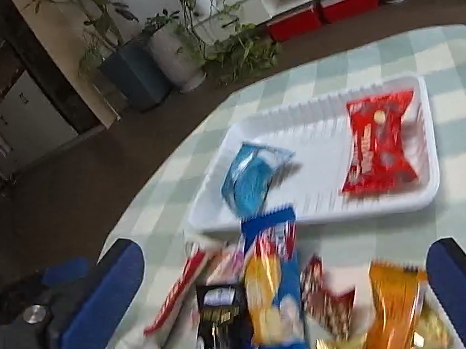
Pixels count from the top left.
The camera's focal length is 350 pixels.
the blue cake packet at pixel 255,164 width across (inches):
1.9
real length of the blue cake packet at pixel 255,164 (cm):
8.2
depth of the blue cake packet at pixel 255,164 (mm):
378
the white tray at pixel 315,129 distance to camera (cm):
44.4
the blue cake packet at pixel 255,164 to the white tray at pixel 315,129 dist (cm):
10.5
